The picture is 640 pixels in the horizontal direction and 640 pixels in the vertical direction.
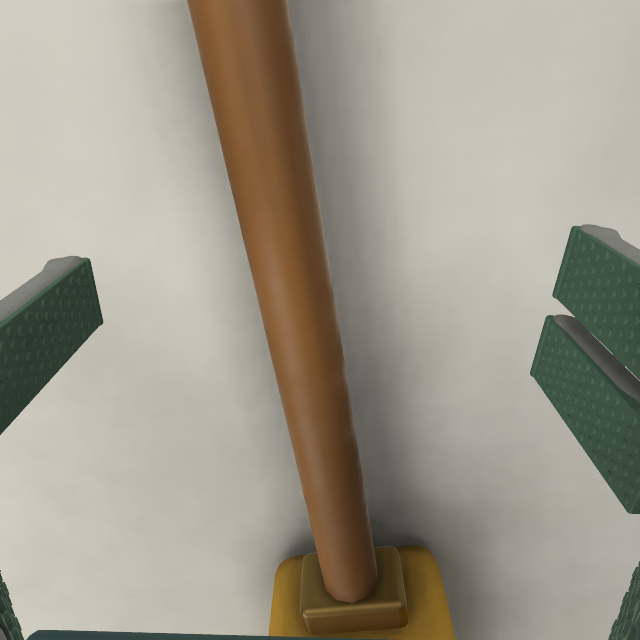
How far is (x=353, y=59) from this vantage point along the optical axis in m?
0.19

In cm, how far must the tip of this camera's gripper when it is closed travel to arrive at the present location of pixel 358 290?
6.3

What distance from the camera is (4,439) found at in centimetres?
28.5

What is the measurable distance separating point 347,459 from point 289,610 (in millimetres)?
129

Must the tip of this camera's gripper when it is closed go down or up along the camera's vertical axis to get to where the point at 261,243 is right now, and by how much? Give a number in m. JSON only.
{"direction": "up", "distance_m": 0.020}

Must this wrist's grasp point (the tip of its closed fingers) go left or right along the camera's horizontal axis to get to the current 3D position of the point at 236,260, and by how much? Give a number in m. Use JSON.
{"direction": "left", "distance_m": 0.041}

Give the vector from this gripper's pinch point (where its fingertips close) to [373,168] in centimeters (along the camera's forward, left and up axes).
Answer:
(3.2, -2.2, 5.7)

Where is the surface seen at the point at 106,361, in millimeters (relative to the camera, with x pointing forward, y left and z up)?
(257, 114, -22)

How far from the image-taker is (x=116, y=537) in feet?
1.07

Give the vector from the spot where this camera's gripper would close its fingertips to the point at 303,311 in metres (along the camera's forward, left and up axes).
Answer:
(0.011, 0.008, -0.005)

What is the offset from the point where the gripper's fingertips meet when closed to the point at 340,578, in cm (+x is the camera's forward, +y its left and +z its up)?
(8.2, -1.0, -14.7)

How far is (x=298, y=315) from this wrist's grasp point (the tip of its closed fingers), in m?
0.02

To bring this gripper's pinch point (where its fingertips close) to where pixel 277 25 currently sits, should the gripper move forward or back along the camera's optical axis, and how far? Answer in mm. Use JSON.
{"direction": "back", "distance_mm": 27}

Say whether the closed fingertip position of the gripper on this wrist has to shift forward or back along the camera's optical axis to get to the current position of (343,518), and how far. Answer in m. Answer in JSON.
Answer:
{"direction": "forward", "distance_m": 0.062}

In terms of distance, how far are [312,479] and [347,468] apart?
1.7cm

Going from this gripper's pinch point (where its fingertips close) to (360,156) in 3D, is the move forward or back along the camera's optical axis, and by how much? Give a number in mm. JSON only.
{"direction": "forward", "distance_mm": 30}

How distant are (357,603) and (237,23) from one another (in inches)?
10.91

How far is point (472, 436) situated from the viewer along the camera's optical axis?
280 millimetres

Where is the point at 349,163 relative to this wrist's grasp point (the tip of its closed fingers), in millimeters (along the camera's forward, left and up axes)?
(31, -11, 59)

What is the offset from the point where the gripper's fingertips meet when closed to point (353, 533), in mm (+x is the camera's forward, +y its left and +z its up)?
(68, -16, -116)
